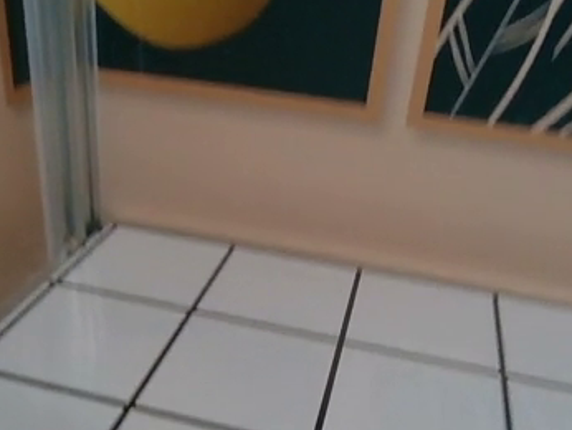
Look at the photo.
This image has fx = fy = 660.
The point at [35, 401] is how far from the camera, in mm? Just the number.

333

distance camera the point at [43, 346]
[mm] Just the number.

377

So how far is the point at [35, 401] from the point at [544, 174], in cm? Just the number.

37.5

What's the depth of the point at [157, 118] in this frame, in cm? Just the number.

53.4

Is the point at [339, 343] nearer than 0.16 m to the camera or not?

No.

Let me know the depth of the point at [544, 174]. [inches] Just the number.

19.1

